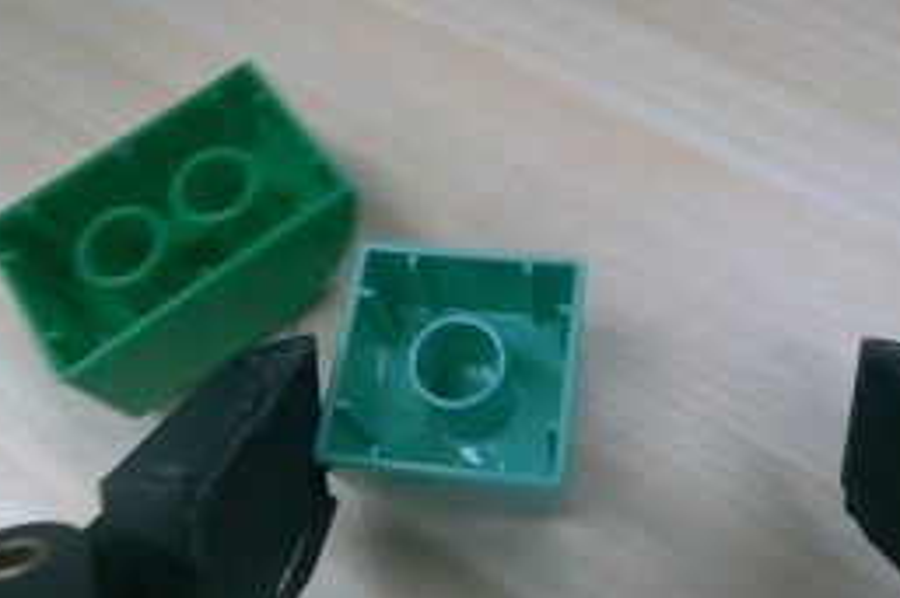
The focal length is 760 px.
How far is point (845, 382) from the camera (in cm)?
11.9
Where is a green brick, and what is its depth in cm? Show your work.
Pixel: (176, 246)
Endpoints: (37, 335), (326, 157)
Apparent size = sqrt((326 - 37)^2 + (335 - 157)^2) = 339 px
Real size ≈ 4.7 cm
Depth = focal length * real size / apparent size = 760 * 4.7 / 339 = 10.5 cm
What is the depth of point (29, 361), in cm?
13.0
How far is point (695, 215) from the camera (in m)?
0.132
